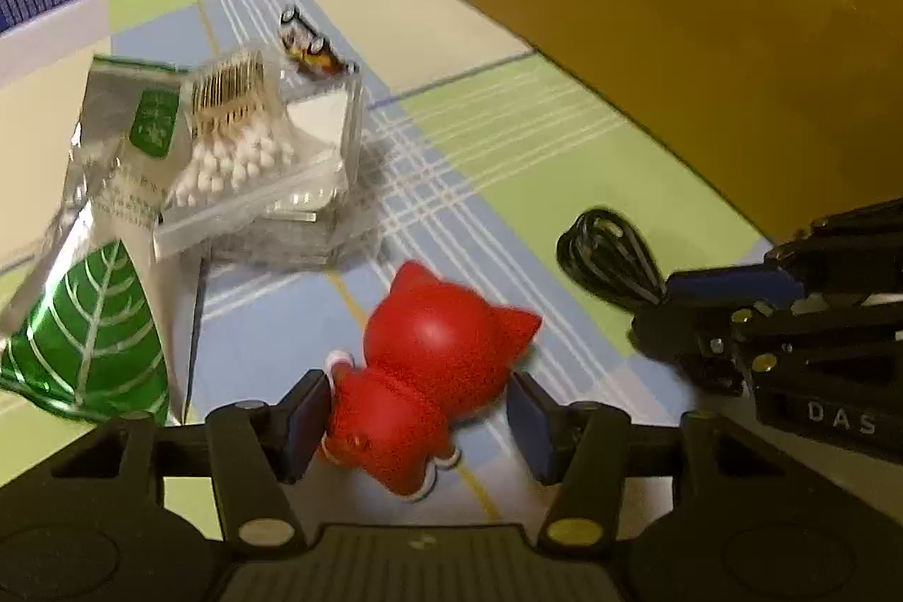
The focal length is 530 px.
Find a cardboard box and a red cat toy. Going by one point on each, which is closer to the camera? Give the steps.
Cardboard box: at (739, 27), depth ≈ 18.7 cm
Red cat toy: at (441, 350), depth ≈ 13.5 cm
Depths: 13.5 < 18.7
Closer to the camera: red cat toy
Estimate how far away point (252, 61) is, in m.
0.200
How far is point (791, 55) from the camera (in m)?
0.172
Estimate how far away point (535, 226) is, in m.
0.229
